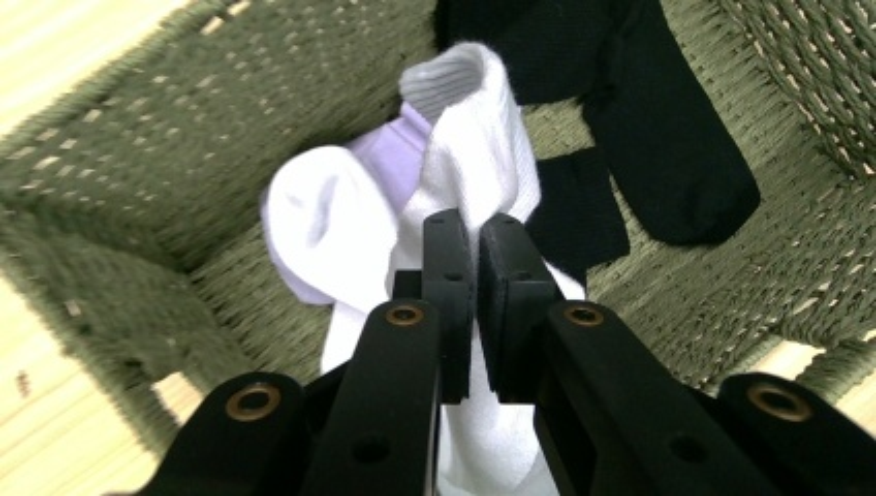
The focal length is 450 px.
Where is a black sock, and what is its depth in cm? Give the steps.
Location: (575, 228)
Edges: (553, 160), (589, 267)
Apparent size = sqrt((589 - 553)**2 + (267 - 160)**2) = 113 px
Real size ~ 6.9 cm
Distance from the camera = focal length * real size / apparent size = 450 * 6.9 / 113 = 27.5 cm
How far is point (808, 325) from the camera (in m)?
0.20
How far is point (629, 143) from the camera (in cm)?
28.1
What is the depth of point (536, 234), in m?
0.25
